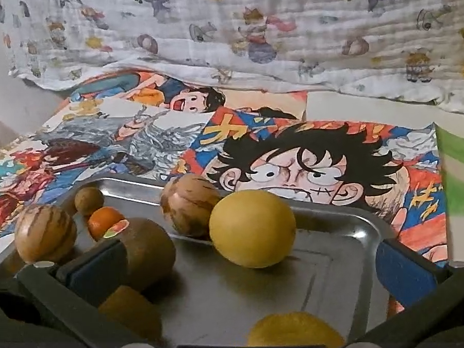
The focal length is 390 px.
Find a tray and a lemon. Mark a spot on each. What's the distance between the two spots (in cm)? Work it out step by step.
Tray: pixel (211, 299), depth ≈ 25.2 cm
Lemon: pixel (251, 222), depth ≈ 25.5 cm
Gap in the image plane ≈ 6.1 cm
Depth gap = 25.5 - 25.2 = 0.3 cm
Total distance = √(gap in the image plane² + depth gap²) = √(6.1² + 0.3²) = 6.1 cm
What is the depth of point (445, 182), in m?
0.315
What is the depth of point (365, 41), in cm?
46.8
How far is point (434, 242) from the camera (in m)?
0.251
